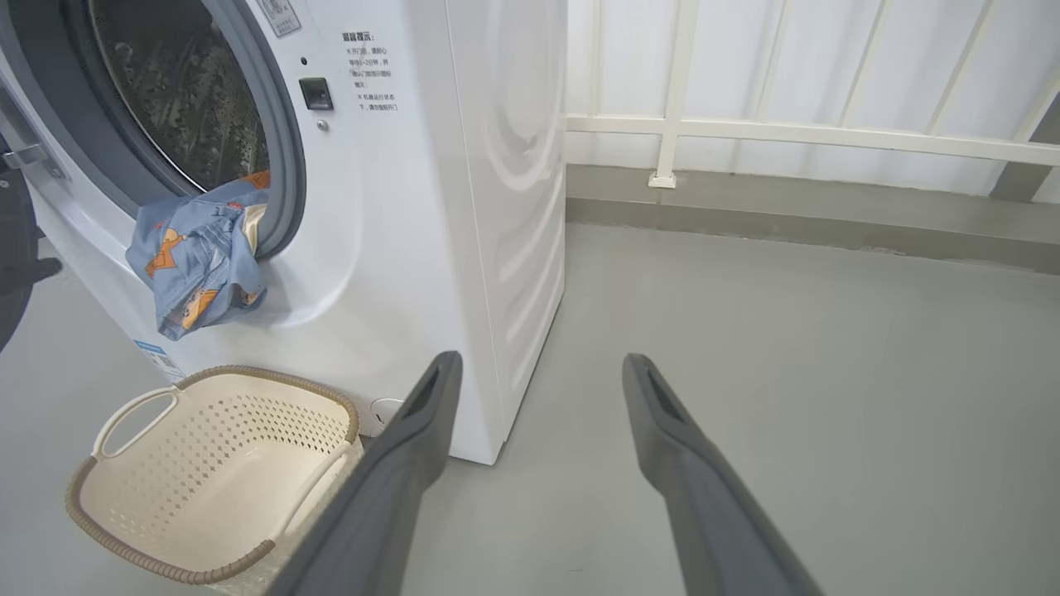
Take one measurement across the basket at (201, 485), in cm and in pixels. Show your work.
Real size ≈ 23.0 cm
Opposite edges: (144, 568), (279, 373)
Apparent size = √((279 − 144)² + (568 − 373)²) = 237 px
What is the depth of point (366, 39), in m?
0.239
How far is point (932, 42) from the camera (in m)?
0.759
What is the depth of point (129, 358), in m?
0.728
